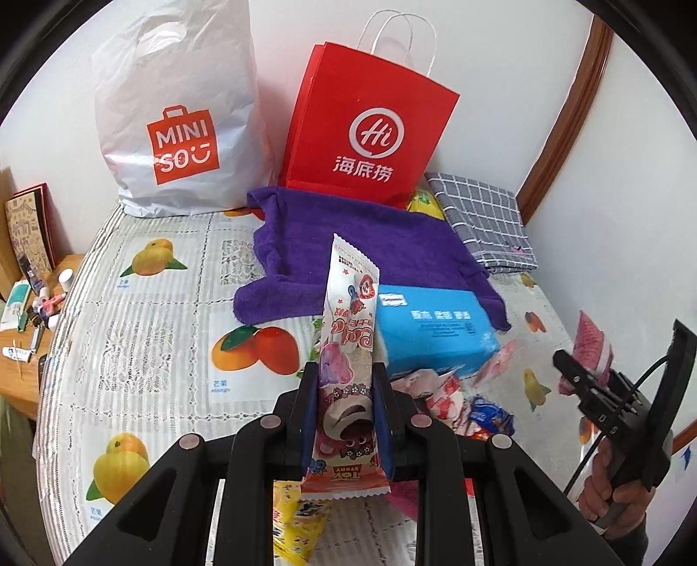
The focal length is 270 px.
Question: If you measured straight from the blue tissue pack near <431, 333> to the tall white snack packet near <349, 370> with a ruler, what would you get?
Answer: About 14.5 cm

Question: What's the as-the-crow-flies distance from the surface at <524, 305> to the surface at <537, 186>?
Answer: About 43.8 cm

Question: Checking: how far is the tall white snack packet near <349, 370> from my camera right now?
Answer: About 10.9 cm

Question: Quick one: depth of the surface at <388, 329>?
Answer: About 22.2 cm

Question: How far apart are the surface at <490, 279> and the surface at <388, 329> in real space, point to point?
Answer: About 35.5 cm

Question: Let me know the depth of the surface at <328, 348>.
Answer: About 11.2 cm

